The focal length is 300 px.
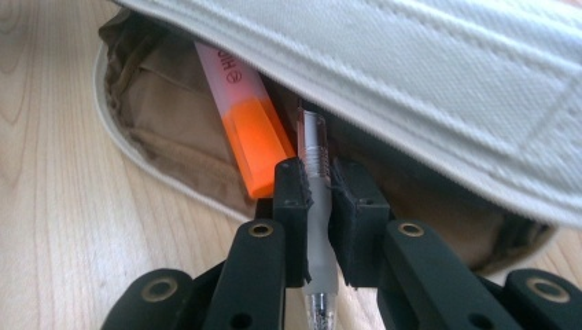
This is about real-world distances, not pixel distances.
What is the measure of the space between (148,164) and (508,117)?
0.146m

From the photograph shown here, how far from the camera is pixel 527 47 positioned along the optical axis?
0.063 m

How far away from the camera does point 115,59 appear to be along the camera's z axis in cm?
15.5

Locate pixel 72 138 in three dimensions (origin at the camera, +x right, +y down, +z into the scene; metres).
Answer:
(-0.116, -0.014, 0.157)

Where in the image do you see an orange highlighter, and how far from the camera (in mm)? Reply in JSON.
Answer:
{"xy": [250, 131], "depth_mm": 122}

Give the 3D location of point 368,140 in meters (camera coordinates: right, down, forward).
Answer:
(0.037, -0.011, 0.141)

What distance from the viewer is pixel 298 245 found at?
0.072 metres

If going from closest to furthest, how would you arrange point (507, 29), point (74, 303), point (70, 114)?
point (507, 29)
point (74, 303)
point (70, 114)

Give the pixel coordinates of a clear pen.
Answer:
(316, 142)

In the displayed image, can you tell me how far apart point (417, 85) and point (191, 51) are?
139 millimetres

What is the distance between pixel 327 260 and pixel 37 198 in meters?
0.145

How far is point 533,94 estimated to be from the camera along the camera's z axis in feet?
0.209

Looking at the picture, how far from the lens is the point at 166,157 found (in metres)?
0.150

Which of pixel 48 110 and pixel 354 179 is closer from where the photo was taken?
pixel 354 179

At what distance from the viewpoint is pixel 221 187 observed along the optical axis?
0.142 meters

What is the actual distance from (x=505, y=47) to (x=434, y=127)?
0.072 feet

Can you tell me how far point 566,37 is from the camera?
61 mm

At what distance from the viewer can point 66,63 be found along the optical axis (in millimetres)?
180

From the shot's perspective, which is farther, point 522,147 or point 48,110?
point 48,110
